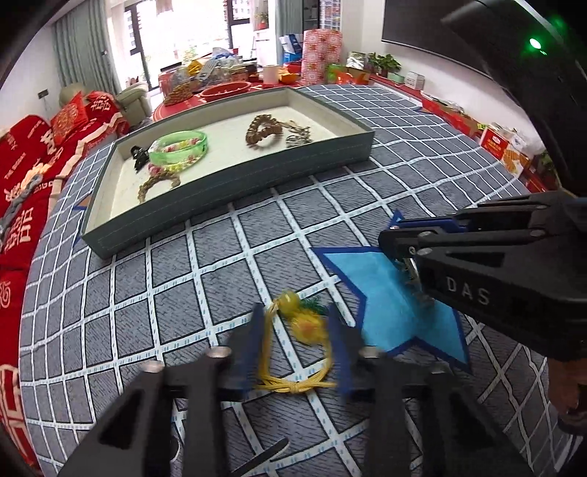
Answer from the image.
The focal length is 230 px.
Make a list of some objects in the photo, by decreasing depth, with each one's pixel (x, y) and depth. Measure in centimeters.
white cup: [270, 73]; 79.3 cm
red tray: [223, 90]; 66.8 cm
brown hair scrunchie: [253, 135]; 22.5 cm
black hair clip: [141, 157]; 22.0 cm
brown hair scrunchie: [163, 175]; 20.2 cm
green bracelet: [174, 152]; 19.7 cm
shallow rectangular tray: [114, 219]; 13.1 cm
yellow hair tie: [307, 326]; 11.8 cm

